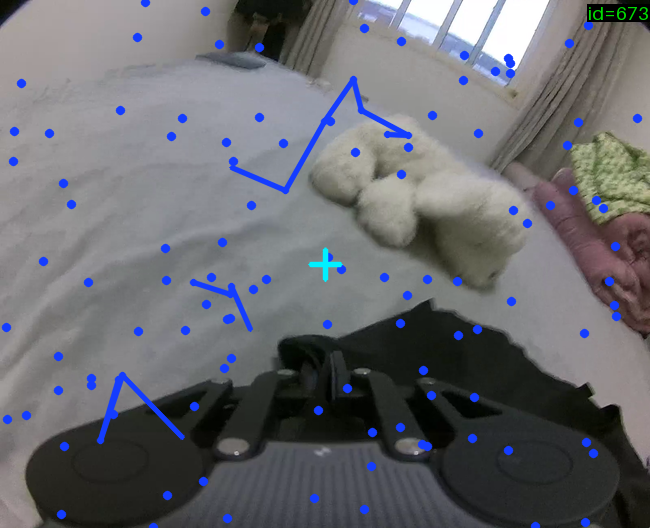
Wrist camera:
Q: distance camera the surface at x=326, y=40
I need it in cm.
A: About 159.2 cm.
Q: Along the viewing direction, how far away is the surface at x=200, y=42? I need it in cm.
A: About 130.2 cm.
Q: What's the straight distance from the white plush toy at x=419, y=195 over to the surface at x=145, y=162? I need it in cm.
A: About 29.1 cm.
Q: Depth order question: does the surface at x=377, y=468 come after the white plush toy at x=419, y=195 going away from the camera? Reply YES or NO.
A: NO.
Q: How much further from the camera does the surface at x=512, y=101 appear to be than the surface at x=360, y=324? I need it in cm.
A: About 129.9 cm.
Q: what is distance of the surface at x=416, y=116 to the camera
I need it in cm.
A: About 184.7 cm.
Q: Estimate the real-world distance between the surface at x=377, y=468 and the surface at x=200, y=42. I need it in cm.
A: About 211.8 cm.
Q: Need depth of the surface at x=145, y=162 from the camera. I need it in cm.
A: About 26.4 cm.
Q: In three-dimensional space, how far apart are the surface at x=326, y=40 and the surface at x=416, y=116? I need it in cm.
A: About 84.4 cm.
